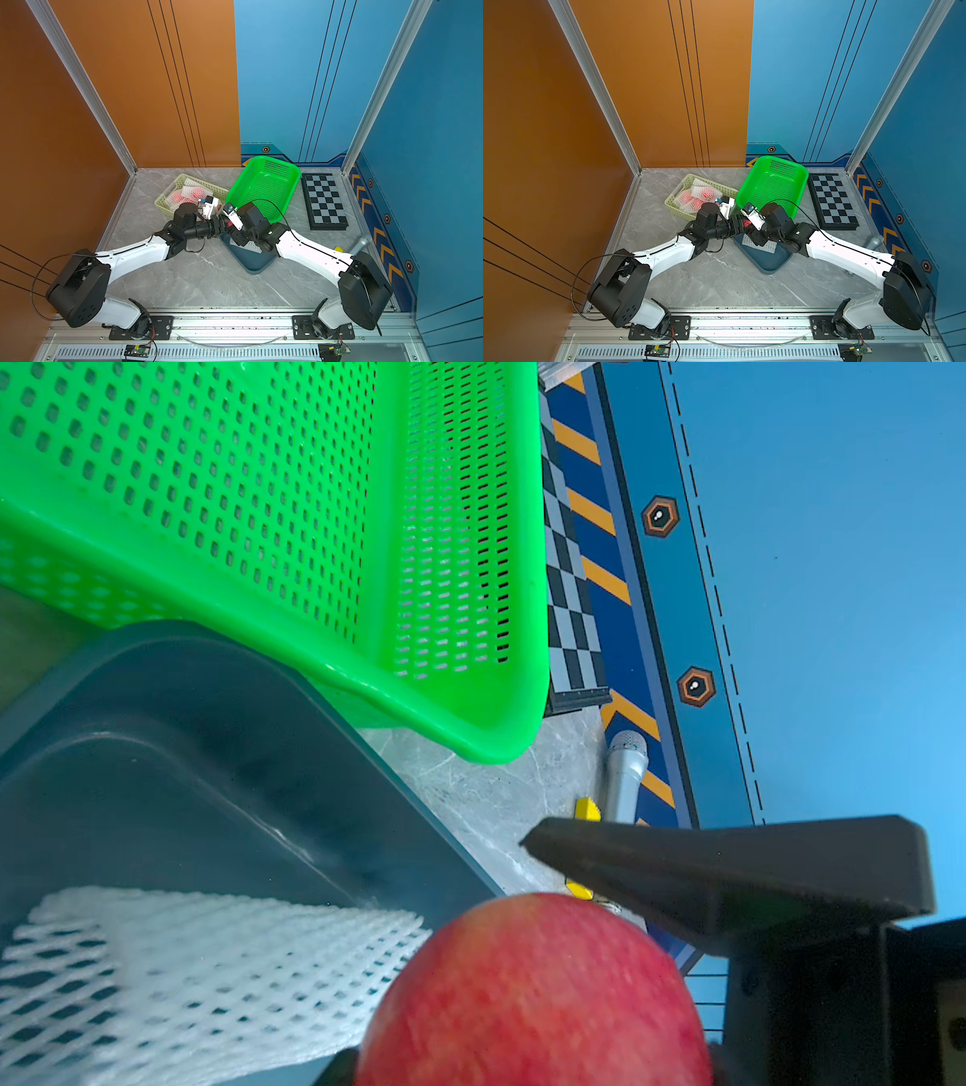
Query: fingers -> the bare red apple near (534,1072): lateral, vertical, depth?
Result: Right 0.000 m; up 0.019 m; back 0.013 m.
